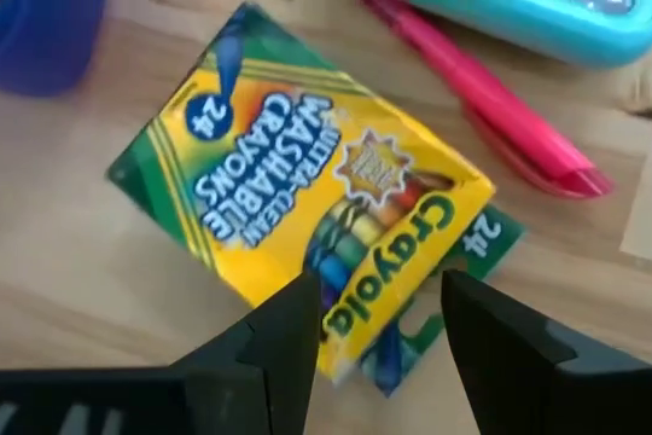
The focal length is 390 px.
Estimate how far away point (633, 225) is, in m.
0.140
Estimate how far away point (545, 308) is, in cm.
14.1
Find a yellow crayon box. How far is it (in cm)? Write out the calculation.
Position in the image: (306, 212)
Edge pixels: (178, 89), (417, 284)
Apparent span = sqrt((417 - 178)**2 + (284 - 89)**2) = 308 px
True span ~ 9.0 cm
Depth = focal length * true span / apparent span = 390 * 9.0 / 308 = 11.4 cm
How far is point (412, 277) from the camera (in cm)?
10.7
